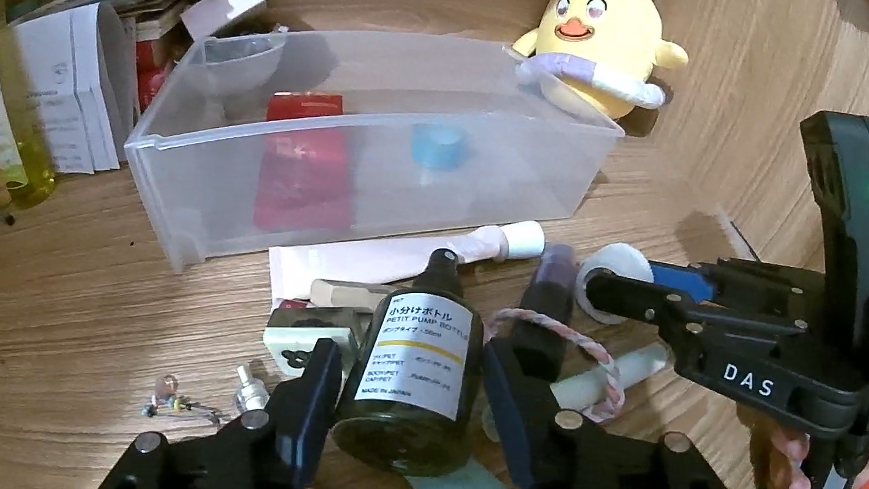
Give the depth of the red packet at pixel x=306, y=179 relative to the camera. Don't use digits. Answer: One hundred fifty-nine millimetres.
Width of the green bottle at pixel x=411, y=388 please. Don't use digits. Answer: Thirty-six millimetres.
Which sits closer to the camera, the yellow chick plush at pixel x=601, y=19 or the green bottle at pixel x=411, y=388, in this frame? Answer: The green bottle.
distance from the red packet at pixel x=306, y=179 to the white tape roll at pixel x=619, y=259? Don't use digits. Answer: One hundred fifty-five millimetres.
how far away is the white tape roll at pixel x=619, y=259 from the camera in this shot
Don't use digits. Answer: One hundred sixty-nine millimetres.
